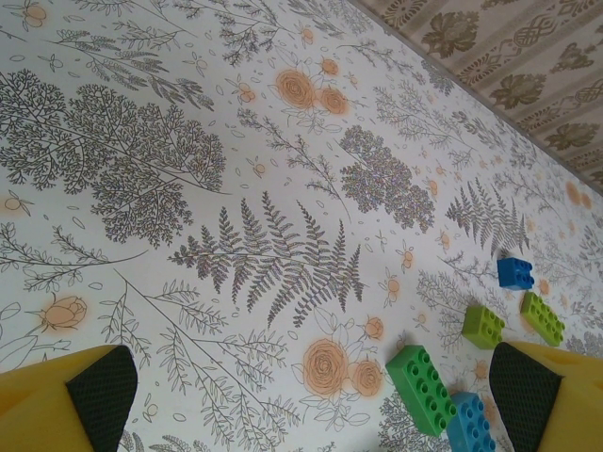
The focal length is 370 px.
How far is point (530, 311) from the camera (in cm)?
41.5
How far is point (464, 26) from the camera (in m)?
0.453
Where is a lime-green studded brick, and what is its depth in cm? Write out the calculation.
Pixel: (482, 327)
Opposite edges: (471, 340), (493, 313)
Apparent size = √((493 - 471)² + (340 - 313)²) = 35 px
Physical size ≈ 3.6 cm
Depth = focal length · physical size / apparent size = 370 · 3.6 / 35 = 38.1 cm
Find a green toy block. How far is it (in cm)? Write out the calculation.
Pixel: (419, 386)
Opposite edges: (402, 401), (440, 381)
Apparent size = √((440 - 402)² + (401 - 381)²) = 43 px
Physical size ≈ 3.5 cm
Depth = focal length · physical size / apparent size = 370 · 3.5 / 43 = 30.1 cm
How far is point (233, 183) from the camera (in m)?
0.275
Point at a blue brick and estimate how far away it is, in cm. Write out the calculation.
Pixel: (513, 270)
Opposite edges: (498, 274), (529, 274)
Apparent size = 529 - 498 = 31 px
Physical size ≈ 3.3 cm
Depth = focal length · physical size / apparent size = 370 · 3.3 / 31 = 39.4 cm
